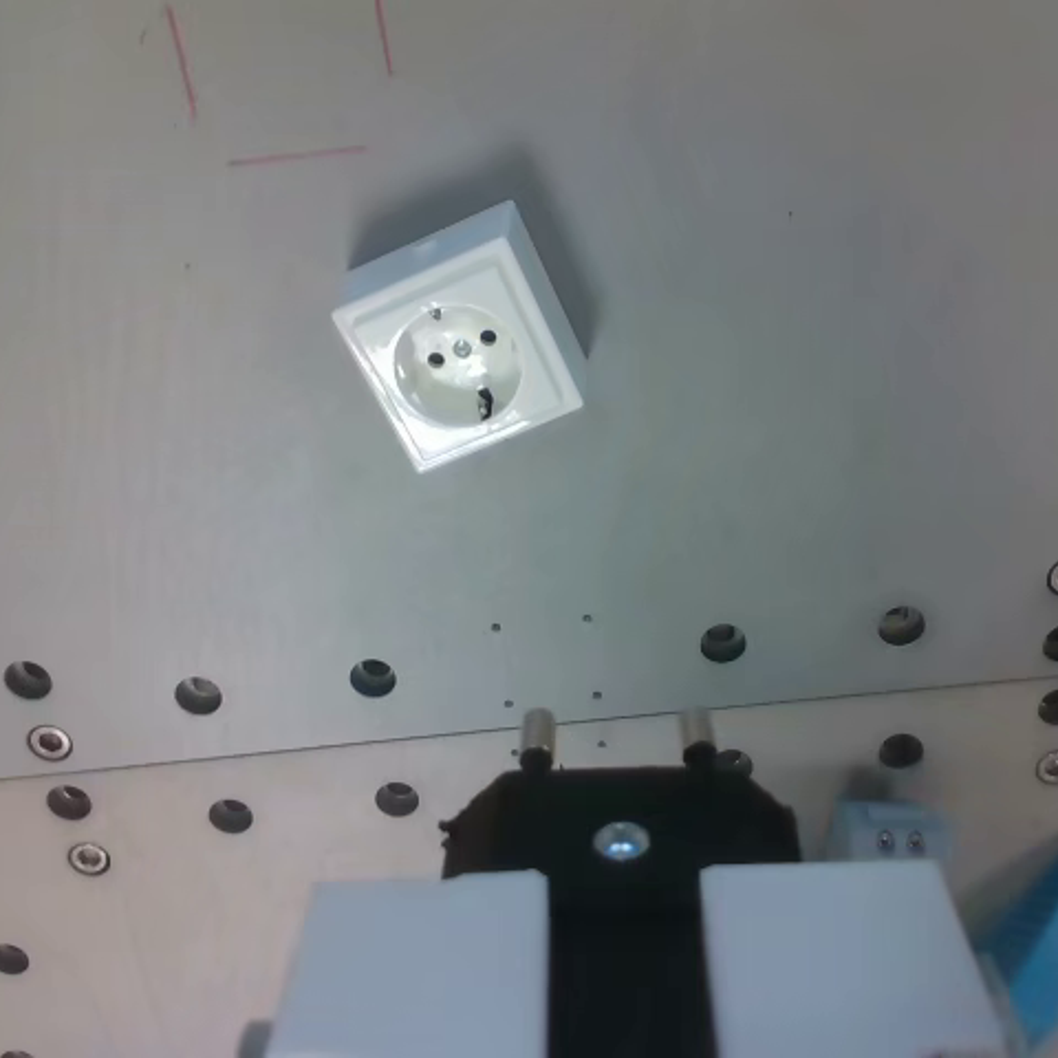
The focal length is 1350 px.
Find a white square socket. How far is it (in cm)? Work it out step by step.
Position in the image: (450, 320)
Edge pixels: (417, 243), (504, 439)
Span in pixels = √((504 - 417)² + (439 - 243)²) = 214 px
Physical span ≈ 6.9 cm
Distance from the camera = focal length · physical span / span in pixels = 1350 · 6.9 / 214 = 43.5 cm
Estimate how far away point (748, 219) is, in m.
0.451
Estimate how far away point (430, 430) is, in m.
0.436
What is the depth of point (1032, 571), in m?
0.516
